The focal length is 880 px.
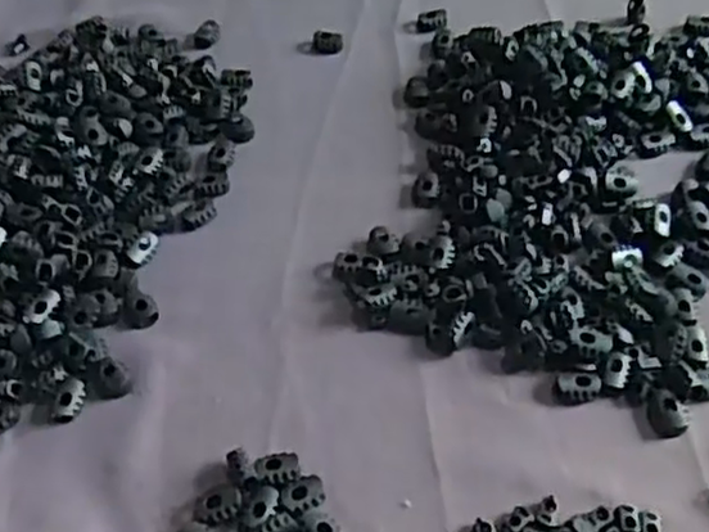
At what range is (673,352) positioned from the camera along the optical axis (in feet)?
1.509

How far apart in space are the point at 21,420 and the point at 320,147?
0.252m

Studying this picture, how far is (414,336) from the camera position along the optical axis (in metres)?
0.478

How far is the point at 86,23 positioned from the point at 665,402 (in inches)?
19.00

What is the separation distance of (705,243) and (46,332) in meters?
0.372

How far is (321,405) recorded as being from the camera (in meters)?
0.457

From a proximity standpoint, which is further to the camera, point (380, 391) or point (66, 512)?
point (380, 391)

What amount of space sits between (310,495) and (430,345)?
0.352ft

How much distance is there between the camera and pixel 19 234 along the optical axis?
0.500 meters

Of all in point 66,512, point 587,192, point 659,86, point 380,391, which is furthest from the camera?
point 659,86

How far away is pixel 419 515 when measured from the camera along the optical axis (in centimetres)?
41.7

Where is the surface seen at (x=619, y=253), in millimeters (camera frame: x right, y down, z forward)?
(150, -7, 502)

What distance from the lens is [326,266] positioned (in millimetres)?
515

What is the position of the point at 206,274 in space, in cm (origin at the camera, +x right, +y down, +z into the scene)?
(-8.7, 0.5, 51.2)

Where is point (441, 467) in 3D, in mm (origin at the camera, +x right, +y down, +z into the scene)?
(42, 98, 432)

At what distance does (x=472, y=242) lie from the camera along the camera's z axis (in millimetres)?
503

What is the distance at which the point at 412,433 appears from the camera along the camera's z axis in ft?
1.458

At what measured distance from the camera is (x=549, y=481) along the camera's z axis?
423mm

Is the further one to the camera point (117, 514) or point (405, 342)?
point (405, 342)

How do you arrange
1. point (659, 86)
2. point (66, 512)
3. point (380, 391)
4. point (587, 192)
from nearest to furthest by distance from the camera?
point (66, 512), point (380, 391), point (587, 192), point (659, 86)

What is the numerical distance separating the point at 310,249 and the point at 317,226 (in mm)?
18

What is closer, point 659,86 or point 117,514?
point 117,514

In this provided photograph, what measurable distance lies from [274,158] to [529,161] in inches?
6.40
